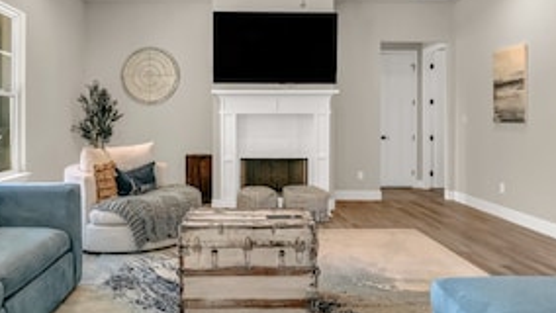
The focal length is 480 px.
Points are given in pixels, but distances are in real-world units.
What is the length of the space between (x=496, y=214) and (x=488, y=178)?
0.44 metres

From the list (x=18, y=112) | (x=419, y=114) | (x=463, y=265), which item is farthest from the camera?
(x=419, y=114)

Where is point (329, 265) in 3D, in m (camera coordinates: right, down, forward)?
(0.37, 0.80, 3.68)

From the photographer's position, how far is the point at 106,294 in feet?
9.64

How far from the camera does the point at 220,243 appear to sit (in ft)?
8.41

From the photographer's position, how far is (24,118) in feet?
15.7

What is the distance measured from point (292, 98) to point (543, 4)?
2.75 metres

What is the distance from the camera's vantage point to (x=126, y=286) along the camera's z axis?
3084 millimetres

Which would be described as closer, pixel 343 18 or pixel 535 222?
pixel 535 222

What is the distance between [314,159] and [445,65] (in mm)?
2641

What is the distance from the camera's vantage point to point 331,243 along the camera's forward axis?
171 inches

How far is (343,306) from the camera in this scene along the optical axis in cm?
287

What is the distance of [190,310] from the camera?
2.57 m

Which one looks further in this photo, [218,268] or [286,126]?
[286,126]

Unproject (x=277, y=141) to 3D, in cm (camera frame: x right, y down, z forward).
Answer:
(-4, -20, 619)

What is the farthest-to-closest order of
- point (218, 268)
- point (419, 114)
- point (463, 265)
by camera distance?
1. point (419, 114)
2. point (463, 265)
3. point (218, 268)

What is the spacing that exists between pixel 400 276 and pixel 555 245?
1925 mm

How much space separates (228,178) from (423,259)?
9.26 feet

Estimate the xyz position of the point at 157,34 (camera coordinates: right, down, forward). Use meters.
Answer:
(-1.66, -1.68, 6.43)

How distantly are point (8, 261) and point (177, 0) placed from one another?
4.99 m

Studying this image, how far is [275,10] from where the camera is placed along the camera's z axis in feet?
19.6

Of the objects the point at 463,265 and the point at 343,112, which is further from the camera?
the point at 343,112

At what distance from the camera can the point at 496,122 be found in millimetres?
5813
